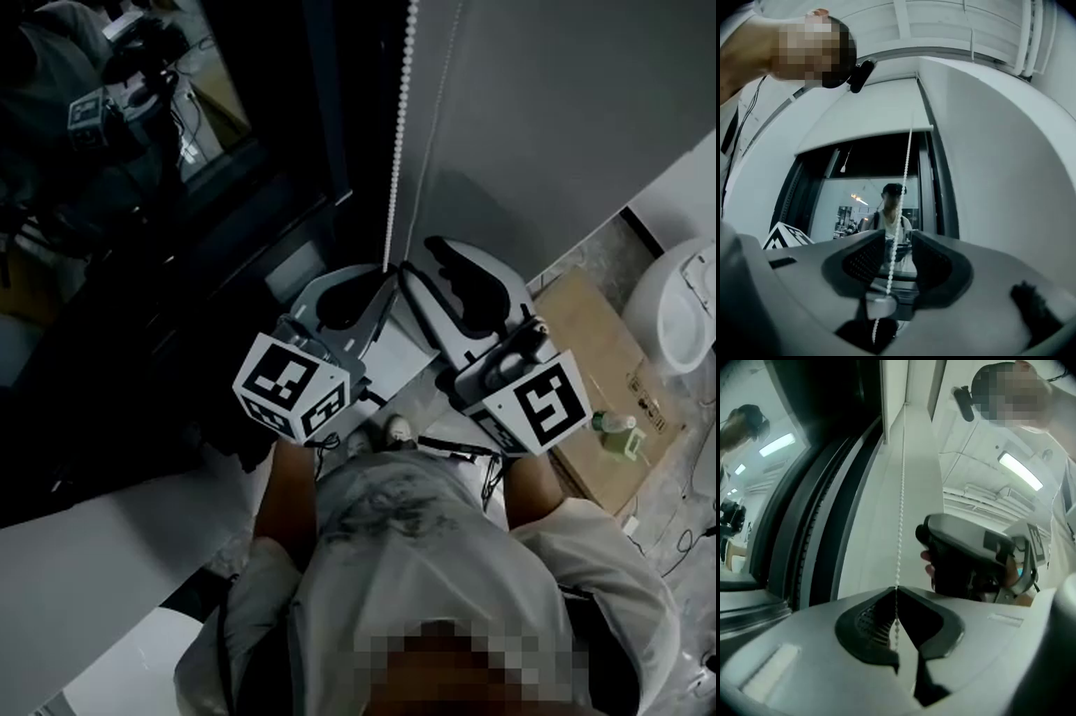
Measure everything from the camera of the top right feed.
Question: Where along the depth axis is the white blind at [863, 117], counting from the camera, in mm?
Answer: 467 mm

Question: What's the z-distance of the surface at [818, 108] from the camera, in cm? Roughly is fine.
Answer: 59 cm

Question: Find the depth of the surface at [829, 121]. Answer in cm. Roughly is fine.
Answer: 53 cm

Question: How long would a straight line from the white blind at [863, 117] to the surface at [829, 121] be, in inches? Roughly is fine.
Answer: 10 in

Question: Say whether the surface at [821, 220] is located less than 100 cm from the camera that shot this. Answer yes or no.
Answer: yes

